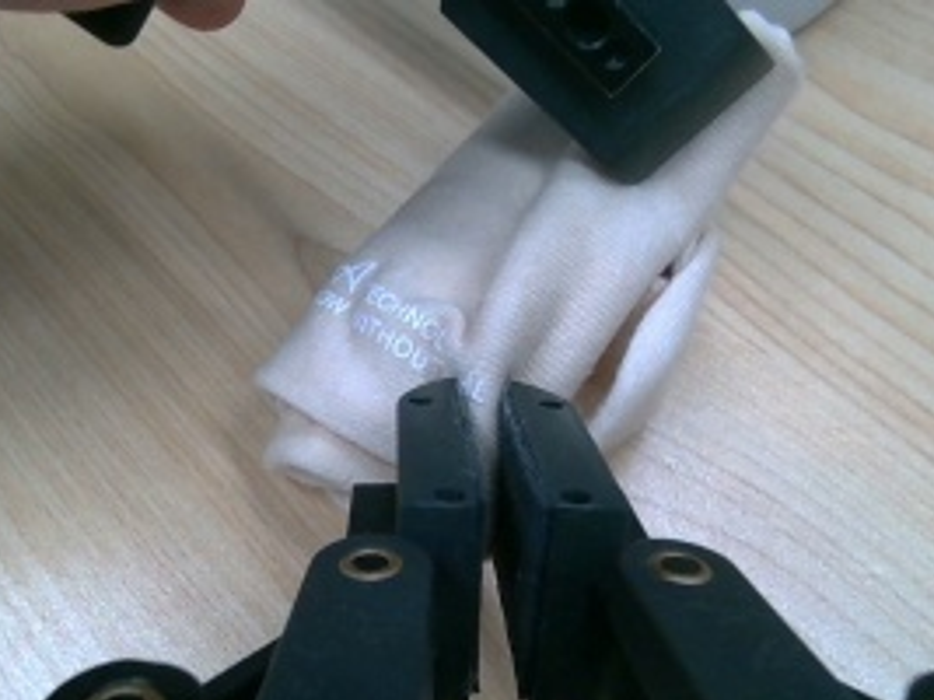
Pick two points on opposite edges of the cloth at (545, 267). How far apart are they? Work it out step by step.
Actual span: about 4.1 cm
Opposite edges: (444, 166), (659, 381)
Span in the image = sqrt((659 - 444)^2 + (381 - 166)^2) = 304 px
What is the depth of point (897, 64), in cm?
17.0
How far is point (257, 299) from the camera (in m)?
0.144
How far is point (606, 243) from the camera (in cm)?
9.2
